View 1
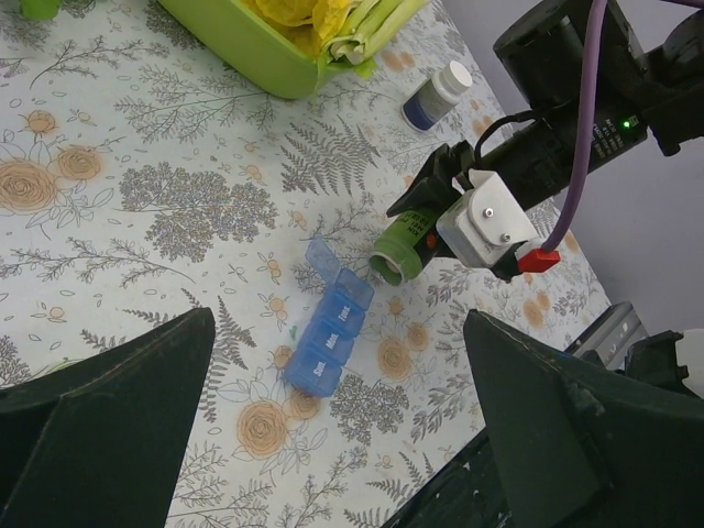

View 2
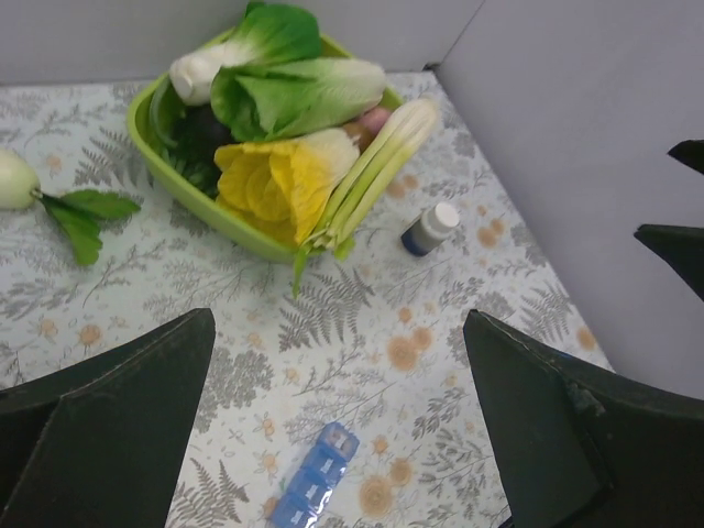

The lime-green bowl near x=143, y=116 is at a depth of 48.1 cm.
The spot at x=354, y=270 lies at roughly 58.7 cm from the camera.
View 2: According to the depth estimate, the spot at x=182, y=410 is 12.2 cm from the camera.
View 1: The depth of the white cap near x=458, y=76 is 51.7 cm.
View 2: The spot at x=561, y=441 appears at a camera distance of 8.4 cm.
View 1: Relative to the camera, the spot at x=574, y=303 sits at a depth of 64.3 cm.
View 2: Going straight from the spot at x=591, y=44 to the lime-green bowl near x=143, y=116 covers 65.5 cm.
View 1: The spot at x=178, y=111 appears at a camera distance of 38.1 cm.
